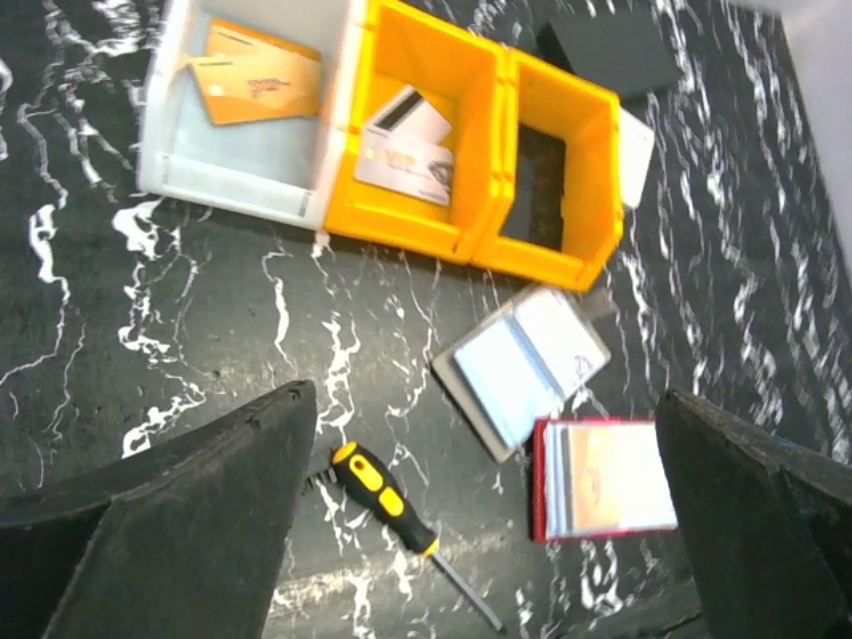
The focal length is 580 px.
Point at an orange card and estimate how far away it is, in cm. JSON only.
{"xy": [258, 73], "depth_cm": 45.0}
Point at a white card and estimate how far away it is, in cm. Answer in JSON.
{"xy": [406, 160], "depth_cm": 49.8}
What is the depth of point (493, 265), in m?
0.486
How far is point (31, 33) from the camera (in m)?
0.388
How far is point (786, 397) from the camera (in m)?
0.678
